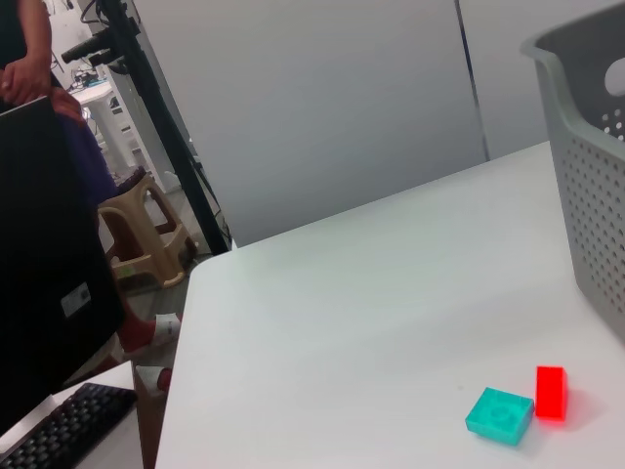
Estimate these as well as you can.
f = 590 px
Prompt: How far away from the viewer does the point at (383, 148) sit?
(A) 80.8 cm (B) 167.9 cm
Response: (A)

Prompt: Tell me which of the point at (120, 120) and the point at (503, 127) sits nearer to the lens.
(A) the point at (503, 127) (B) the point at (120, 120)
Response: (A)

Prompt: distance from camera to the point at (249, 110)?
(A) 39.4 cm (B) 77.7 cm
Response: (B)

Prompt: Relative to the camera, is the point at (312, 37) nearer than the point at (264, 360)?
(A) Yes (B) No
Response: (B)

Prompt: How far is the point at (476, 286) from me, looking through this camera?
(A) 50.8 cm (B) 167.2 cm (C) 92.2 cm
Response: (A)

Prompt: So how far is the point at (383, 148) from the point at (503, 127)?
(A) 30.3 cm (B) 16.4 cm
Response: (B)

